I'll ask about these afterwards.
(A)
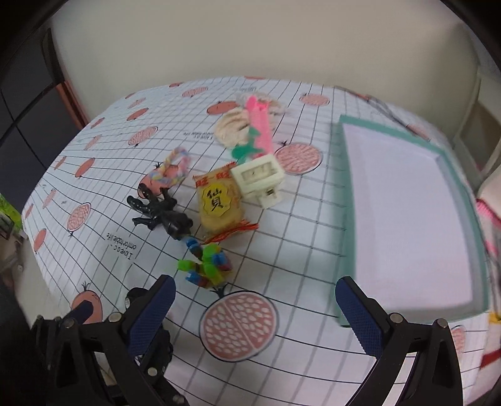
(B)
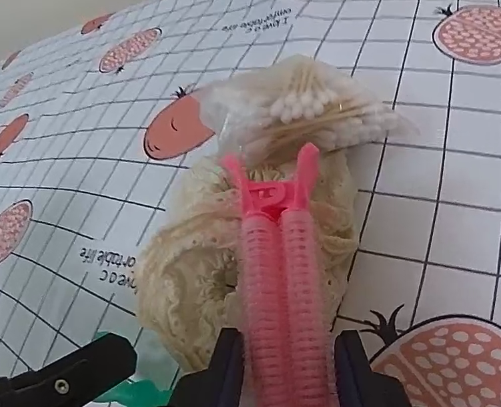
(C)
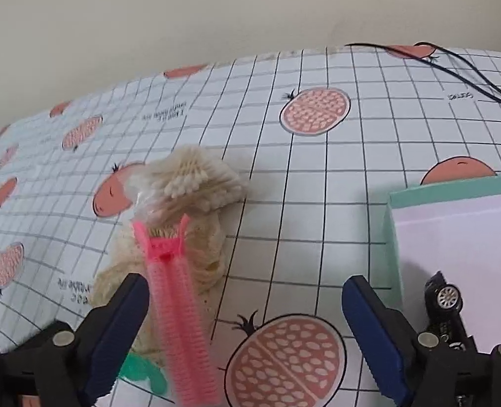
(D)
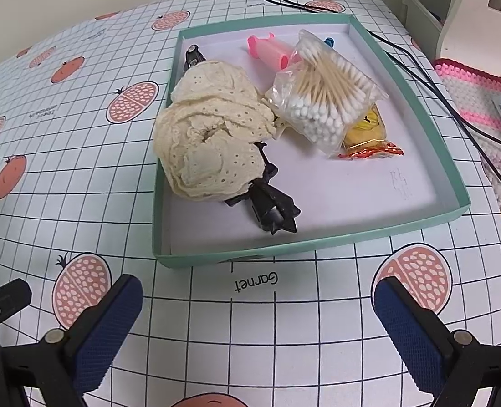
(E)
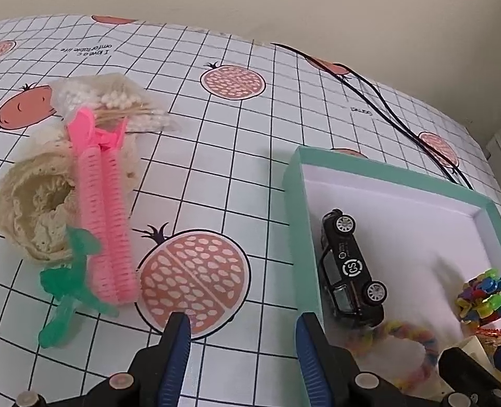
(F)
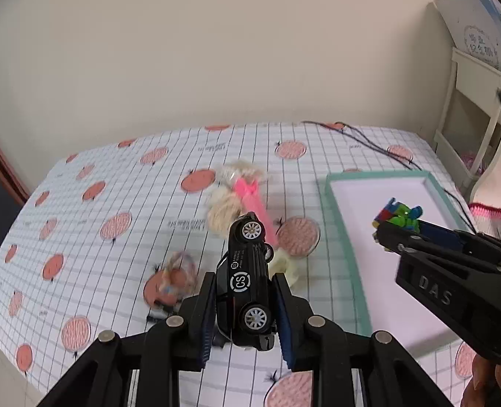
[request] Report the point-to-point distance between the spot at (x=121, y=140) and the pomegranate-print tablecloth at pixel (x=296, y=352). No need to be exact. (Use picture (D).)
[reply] 10 inches
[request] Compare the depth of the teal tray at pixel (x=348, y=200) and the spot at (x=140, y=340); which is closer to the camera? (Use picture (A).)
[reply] the spot at (x=140, y=340)
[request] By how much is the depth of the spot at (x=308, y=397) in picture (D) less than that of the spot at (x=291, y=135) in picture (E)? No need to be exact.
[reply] 5 inches
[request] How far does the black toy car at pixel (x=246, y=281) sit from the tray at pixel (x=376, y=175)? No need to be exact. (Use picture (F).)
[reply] 14 inches
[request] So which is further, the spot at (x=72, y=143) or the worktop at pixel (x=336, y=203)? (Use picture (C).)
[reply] the spot at (x=72, y=143)
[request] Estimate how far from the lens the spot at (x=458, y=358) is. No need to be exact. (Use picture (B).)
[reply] 5 inches
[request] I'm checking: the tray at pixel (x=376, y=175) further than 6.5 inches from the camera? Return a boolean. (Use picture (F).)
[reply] true
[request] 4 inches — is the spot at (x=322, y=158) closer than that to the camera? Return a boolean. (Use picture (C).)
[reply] false
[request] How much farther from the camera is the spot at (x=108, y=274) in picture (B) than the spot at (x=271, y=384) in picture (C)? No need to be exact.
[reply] 3 inches
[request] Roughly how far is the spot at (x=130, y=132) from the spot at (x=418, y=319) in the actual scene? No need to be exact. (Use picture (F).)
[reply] 32 inches
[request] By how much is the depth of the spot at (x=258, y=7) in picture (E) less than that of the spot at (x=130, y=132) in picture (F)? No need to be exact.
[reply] 10 inches
